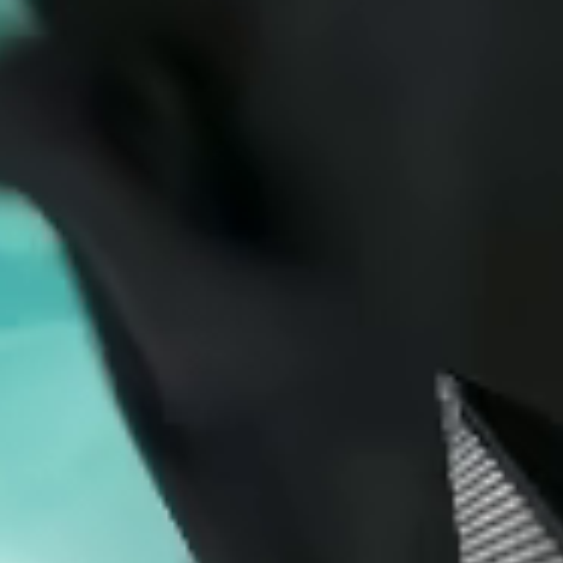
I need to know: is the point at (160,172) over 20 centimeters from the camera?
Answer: Yes.
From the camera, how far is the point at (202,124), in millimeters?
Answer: 352 millimeters.
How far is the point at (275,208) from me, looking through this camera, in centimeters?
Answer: 33.9 centimeters.
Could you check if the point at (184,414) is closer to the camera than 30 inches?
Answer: Yes.
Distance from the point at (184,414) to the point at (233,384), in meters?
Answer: 0.017 meters.
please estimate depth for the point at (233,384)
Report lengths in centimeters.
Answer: 34.4 centimeters.
